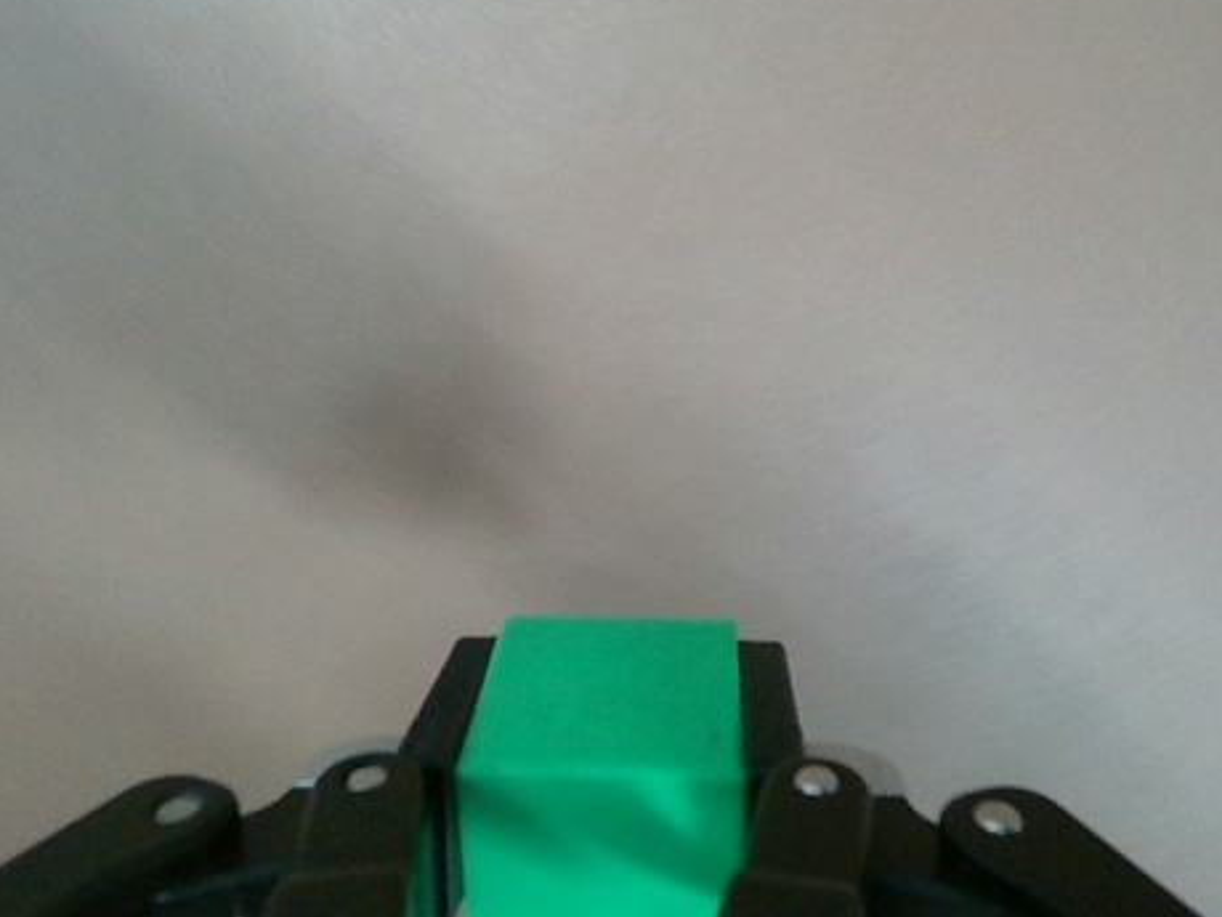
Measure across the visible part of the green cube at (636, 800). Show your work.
Actual span: about 3.3 cm
Opposite edges: (460, 800), (745, 800)
Span in pixels = 745 - 460 = 285 px
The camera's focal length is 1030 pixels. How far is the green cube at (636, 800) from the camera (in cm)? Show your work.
Distance from the camera = focal length * actual span / span in pixels = 1030 * 3.3 / 285 = 11.9 cm
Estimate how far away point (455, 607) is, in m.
0.232
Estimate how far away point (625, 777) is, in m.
0.121
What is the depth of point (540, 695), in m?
0.135
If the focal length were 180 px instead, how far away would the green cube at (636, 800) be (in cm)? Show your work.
Distance from the camera = focal length * actual span / span in pixels = 180 * 3.3 / 285 = 2.1 cm
